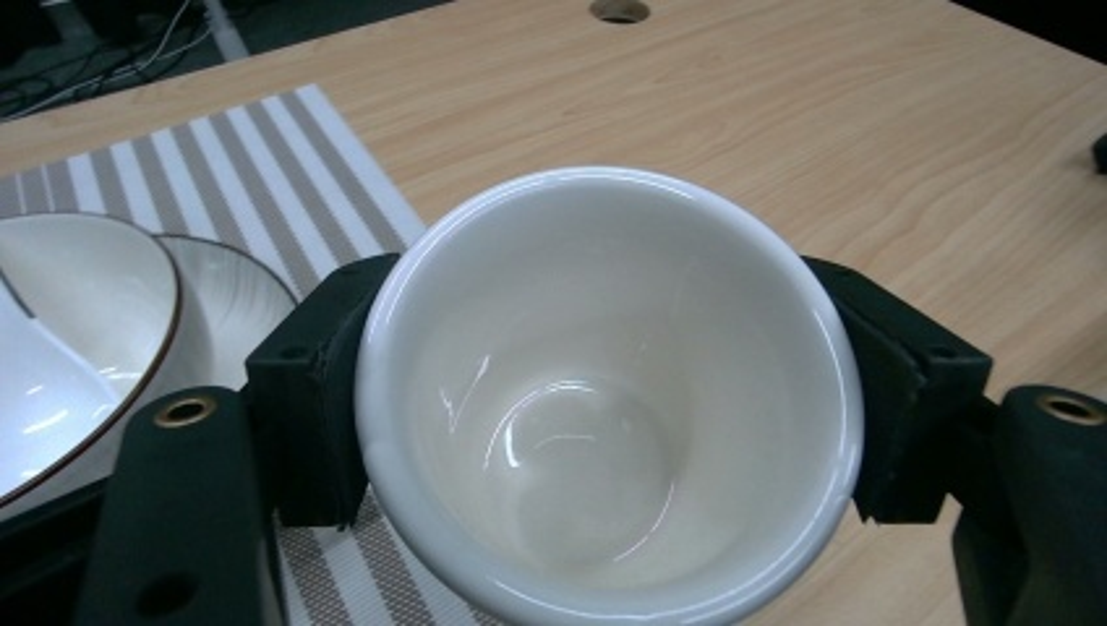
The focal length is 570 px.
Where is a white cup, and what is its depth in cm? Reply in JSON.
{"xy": [609, 387], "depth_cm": 11.0}
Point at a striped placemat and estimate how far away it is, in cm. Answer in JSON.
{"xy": [259, 178], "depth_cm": 32.3}
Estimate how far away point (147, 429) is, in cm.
6.7
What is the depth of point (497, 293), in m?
0.10
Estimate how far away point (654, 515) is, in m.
0.10
